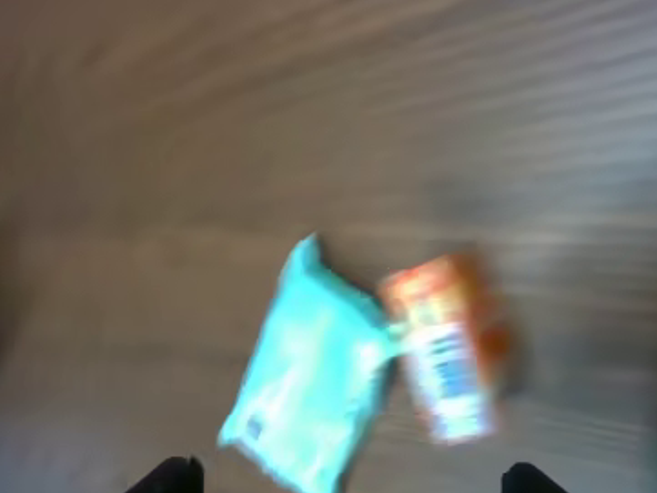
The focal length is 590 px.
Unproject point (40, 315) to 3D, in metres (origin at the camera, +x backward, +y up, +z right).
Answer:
(-0.424, -0.049, -0.203)

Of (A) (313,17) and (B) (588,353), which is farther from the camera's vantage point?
(A) (313,17)

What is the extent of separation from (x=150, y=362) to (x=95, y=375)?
0.171 feet

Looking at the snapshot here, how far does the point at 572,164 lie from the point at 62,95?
32.3 centimetres

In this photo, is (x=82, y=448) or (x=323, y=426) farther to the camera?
(x=82, y=448)

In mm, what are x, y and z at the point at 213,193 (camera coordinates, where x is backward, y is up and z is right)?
(-345, 30, -65)

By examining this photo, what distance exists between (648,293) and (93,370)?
341mm

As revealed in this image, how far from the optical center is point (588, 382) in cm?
25.4

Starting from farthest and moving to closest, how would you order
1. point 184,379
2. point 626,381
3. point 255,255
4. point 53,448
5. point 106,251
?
1. point 53,448
2. point 106,251
3. point 184,379
4. point 255,255
5. point 626,381

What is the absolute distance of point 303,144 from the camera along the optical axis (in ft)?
1.035

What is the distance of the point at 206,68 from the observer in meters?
0.343

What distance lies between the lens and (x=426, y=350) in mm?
235

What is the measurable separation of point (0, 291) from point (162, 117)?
19.8 cm

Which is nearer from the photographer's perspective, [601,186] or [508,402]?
[601,186]

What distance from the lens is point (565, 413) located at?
26.0cm

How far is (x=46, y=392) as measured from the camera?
1.402 feet

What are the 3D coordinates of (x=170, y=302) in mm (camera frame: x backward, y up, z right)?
(-366, -35, -97)

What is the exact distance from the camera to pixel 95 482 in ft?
1.343

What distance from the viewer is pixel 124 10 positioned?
369mm

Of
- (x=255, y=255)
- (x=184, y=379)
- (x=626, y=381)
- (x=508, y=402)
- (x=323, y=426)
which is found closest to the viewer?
(x=626, y=381)

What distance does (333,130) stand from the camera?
306 millimetres

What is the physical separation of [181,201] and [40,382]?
0.188m

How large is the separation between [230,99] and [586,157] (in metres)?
0.192
